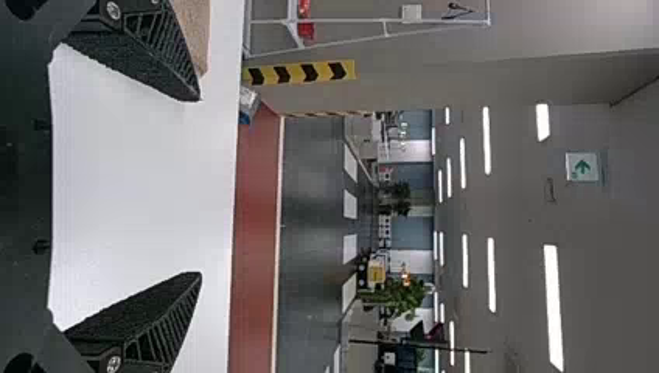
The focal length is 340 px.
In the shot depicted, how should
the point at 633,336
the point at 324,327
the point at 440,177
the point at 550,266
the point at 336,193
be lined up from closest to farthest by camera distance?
the point at 633,336
the point at 550,266
the point at 324,327
the point at 336,193
the point at 440,177

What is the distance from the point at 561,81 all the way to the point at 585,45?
35.8 cm

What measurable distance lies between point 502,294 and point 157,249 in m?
6.03

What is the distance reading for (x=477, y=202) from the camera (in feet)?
23.48

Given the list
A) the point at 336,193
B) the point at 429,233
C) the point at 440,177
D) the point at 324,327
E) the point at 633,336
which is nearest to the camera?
the point at 633,336

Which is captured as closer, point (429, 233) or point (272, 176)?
point (272, 176)

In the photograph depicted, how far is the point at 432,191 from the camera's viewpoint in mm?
14653

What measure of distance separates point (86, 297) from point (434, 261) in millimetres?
14709

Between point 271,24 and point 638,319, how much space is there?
325.4 cm

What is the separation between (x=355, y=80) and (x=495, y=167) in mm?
4456

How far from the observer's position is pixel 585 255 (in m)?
2.99

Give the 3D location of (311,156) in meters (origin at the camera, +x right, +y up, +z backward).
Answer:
(-0.299, 0.377, -4.414)

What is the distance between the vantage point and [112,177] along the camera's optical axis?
0.34 m

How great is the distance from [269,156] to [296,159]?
30.10 inches

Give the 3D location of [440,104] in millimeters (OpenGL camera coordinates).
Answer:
(847, 641, -2691)

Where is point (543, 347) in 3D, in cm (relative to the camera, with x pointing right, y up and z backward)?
(242.1, -188.5, -387.9)

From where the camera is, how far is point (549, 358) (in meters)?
3.72

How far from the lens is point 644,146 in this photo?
2256 mm

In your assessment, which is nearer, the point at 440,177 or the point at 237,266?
the point at 237,266

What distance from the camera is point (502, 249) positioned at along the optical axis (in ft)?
17.89

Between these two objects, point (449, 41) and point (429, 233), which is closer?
point (449, 41)

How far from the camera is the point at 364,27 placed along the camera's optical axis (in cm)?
219.1

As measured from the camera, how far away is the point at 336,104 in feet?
9.03
